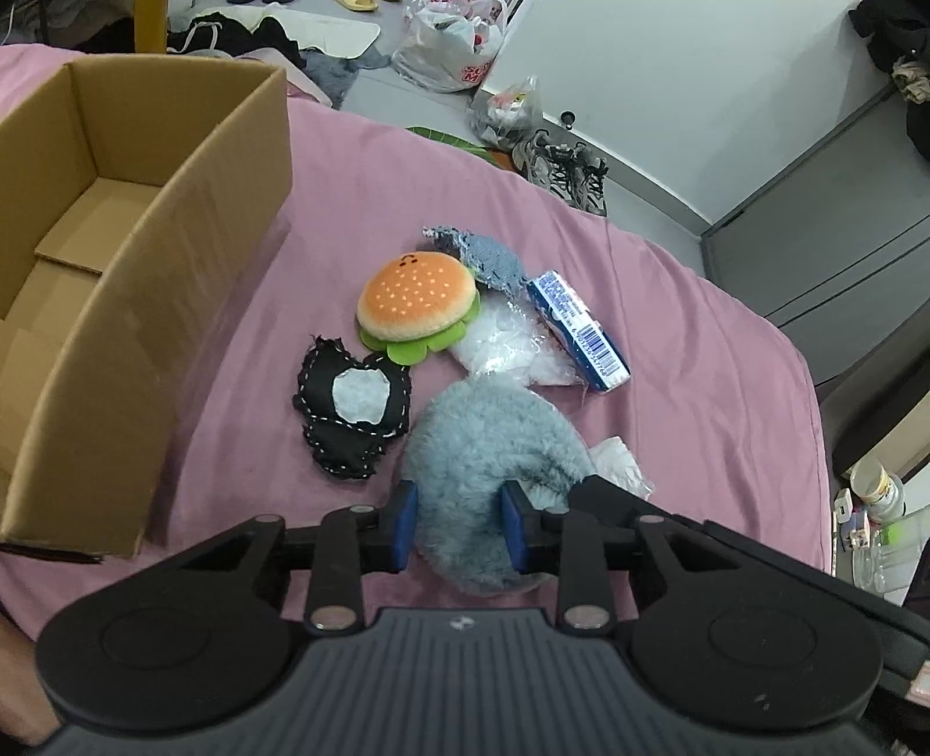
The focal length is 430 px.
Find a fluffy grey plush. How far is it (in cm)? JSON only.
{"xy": [485, 441], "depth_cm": 14.4}
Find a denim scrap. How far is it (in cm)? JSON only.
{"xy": [485, 261], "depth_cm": 22.0}
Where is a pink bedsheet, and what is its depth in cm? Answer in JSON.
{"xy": [668, 325], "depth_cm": 30.0}
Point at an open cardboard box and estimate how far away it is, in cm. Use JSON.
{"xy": [134, 279], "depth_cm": 9.4}
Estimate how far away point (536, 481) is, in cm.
14.5
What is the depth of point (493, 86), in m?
1.004
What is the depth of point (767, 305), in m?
0.975
